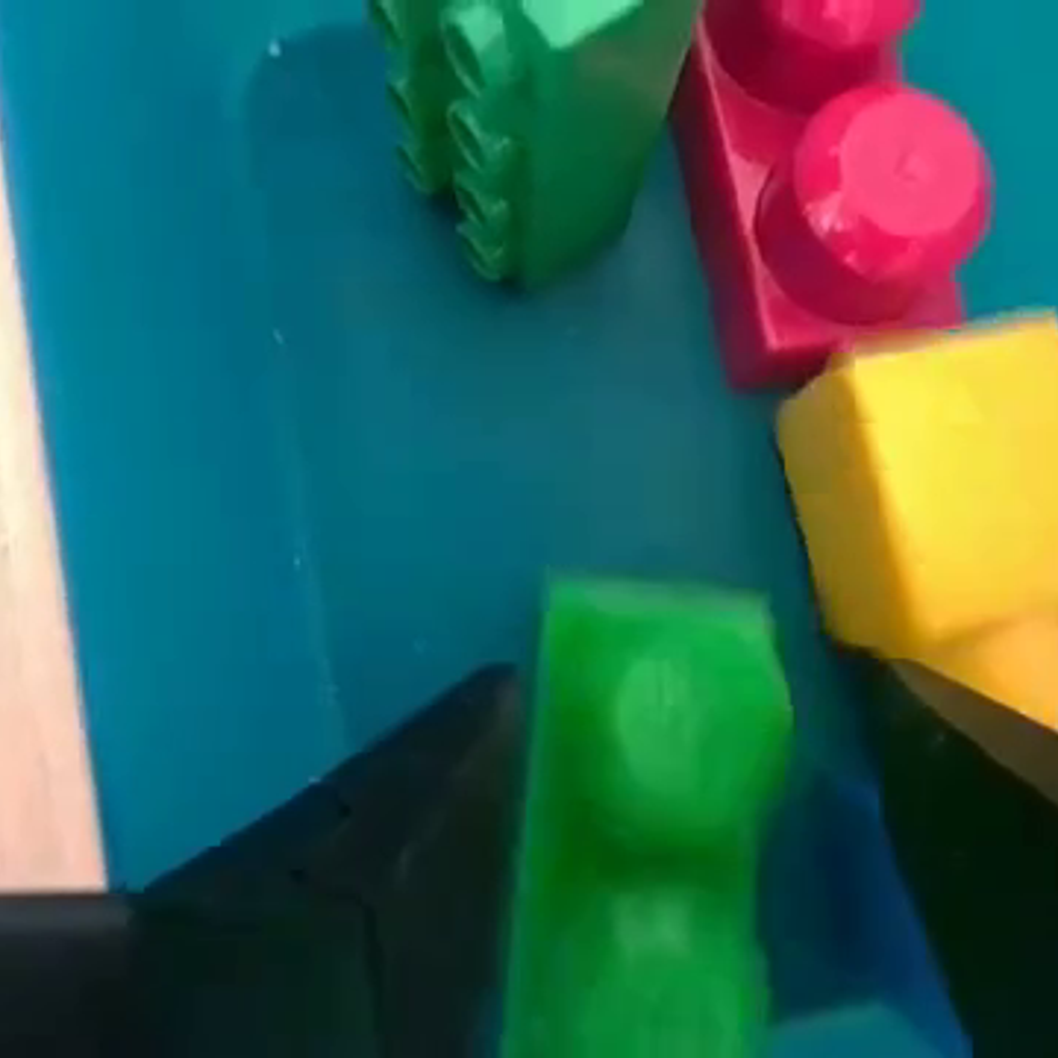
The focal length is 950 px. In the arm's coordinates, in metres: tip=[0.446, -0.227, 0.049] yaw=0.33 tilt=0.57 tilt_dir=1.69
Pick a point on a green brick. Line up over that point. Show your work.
Green brick: pixel (653, 777)
Spot straight below the gripper: (692, 694)
Error right in the image ≈ -0.006 m
Error up in the image ≈ -0.008 m
Image right, in the arm's axes = (cos(yaw), sin(yaw)) = (cos(0.33), sin(0.33)) = (0.946, 0.324)
Image up, in the arm's axes = (-sin(yaw), cos(yaw)) = (-0.324, 0.946)
Move = error right × image right + error up × image up = -0.006 × (0.946, 0.324) + (-0.008) × (-0.324, 0.946) = (-0.003, -0.010) m
Target = tip + move = (0.446, -0.227) + (-0.003, -0.010) = (0.443, -0.237) m
Distance to move = √((-0.003)² + (-0.010)²) = 0.010 m
Lined up to begin with (within 0.02 m)? 0.010 < 0.02, so yes
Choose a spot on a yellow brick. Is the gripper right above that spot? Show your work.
Yellow brick: pixel (956, 501)
Spot straight below the gripper: (692, 694)
Error right in the image ≈ 0.034 m
Error up in the image ≈ 0.024 m
Image right, in the arm's axes = (cos(yaw), sin(yaw)) = (cos(0.33), sin(0.33)) = (0.946, 0.324)
Image up, in the arm's axes = (-sin(yaw), cos(yaw)) = (-0.324, 0.946)
Move = error right × image right + error up × image up = 0.034 × (0.946, 0.324) + 0.024 × (-0.324, 0.946) = (0.024, 0.034) m
Target = tip + move = (0.446, -0.227) + (0.024, 0.034) = (0.470, -0.193) m
Distance to move = √(0.024² + 0.034²) = 0.042 m
Lined up (within 0.02 m)? 0.042 ≥ 0.02, so no
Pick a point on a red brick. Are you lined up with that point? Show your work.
Red brick: pixel (833, 207)
Spot straight below the gripper: (692, 694)
Error right in the image ≈ 0.018 m
Error up in the image ≈ 0.061 m
Image right, in the arm's axes = (cos(yaw), sin(yaw)) = (cos(0.33), sin(0.33)) = (0.946, 0.324)
Image up, in the arm's axes = (-sin(yaw), cos(yaw)) = (-0.324, 0.946)
Move = error right × image right + error up × image up = 0.018 × (0.946, 0.324) + 0.061 × (-0.324, 0.946) = (-0.003, 0.064) m
Target = tip + move = (0.446, -0.227) + (-0.003, 0.064) = (0.443, -0.163) m
Distance to move = √((-0.003)² + 0.064²) = 0.064 m
Lined up (within 0.02 m)? 0.064 ≥ 0.02, so no
